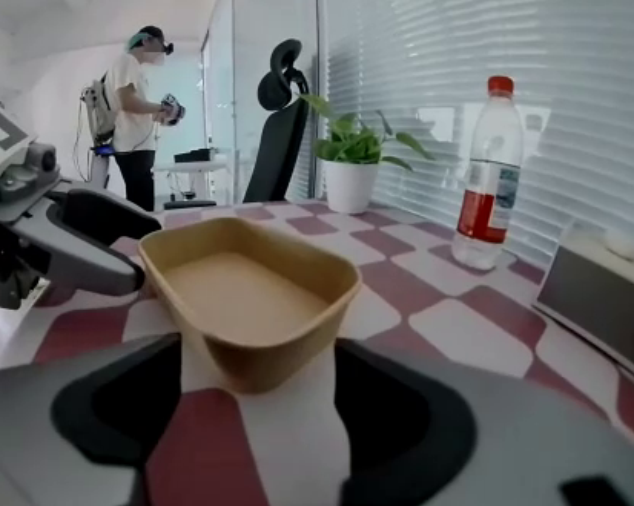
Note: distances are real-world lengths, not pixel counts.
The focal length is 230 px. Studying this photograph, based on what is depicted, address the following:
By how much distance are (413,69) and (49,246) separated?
63.4 cm

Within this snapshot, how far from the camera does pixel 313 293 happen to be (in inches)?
7.70

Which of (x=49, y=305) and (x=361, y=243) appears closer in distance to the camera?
(x=49, y=305)

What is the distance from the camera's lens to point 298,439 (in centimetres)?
10.4

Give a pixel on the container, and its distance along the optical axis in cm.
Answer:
(247, 290), 19.3 cm

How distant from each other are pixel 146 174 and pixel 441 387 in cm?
166.4

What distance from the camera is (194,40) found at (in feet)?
7.09

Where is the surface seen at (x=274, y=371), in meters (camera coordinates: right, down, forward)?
(-0.019, 0.059, 0.108)

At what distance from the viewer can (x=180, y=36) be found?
79.92 inches

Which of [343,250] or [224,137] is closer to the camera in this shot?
[343,250]

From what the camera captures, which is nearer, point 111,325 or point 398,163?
point 111,325

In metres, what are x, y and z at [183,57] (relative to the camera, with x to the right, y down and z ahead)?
(-1.737, -2.771, 2.215)

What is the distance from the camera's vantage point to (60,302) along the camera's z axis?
0.13m

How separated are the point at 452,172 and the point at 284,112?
43.5cm

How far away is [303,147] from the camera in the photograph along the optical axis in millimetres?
783

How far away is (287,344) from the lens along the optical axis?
3.83 inches

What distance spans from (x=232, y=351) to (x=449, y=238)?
383 millimetres

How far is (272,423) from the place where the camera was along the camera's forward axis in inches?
4.28
